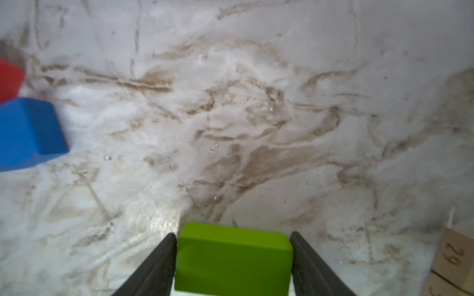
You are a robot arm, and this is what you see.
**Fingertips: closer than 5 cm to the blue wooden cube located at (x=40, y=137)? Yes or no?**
no

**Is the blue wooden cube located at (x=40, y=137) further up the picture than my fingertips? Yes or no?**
yes

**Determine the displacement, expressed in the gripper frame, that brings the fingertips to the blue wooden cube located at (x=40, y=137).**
left: 10.1 cm; up: 5.2 cm; forward: 2.0 cm

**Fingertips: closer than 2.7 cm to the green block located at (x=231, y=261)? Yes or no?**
yes

